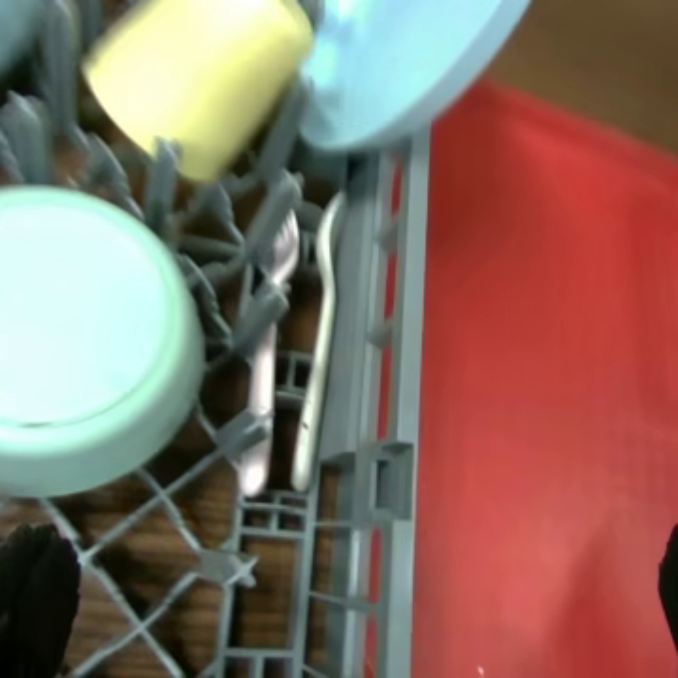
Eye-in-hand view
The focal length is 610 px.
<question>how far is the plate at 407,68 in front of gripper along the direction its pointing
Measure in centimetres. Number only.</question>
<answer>23.1</answer>
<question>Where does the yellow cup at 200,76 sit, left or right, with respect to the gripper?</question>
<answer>left</answer>
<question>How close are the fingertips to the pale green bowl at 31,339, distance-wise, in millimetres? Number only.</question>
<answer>156</answer>
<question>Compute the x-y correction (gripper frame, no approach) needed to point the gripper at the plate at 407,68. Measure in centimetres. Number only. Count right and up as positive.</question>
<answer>(1.7, 6.1)</answer>
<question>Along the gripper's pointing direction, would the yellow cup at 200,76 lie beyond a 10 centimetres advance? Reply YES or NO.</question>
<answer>YES.</answer>
